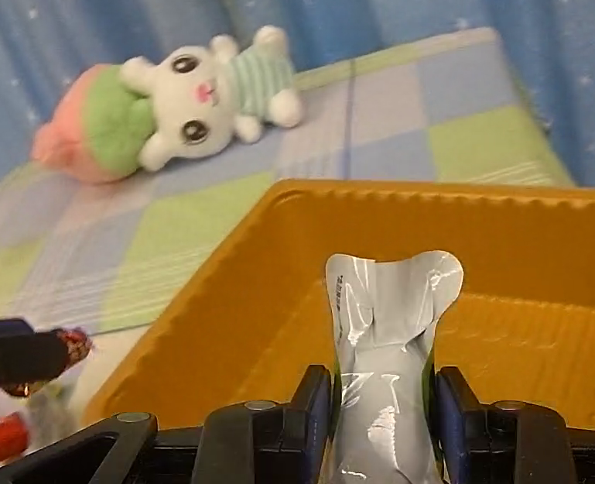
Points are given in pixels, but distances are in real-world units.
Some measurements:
Work out how far point (518, 303) is from point (254, 213). No need to be exact. roughly 18 centimetres
Guess how far point (518, 303) is from the lens. No need to be exact. 32 centimetres or so.
Along the viewing direction, how far away is point (119, 444)? No need to be exact. The camera is 9 centimetres from point (119, 444).
How far does the camera sit from point (267, 32)? No need to be exact. Looks like 60 centimetres.
Say which is nearer to the lens: point (473, 20) or point (254, 213). Going with point (254, 213).
depth from camera for point (49, 359)
No need to be exact. 20 centimetres.
Could you estimate how far point (63, 211) is from the camera? No need to be exact. Somewhere near 69 centimetres.
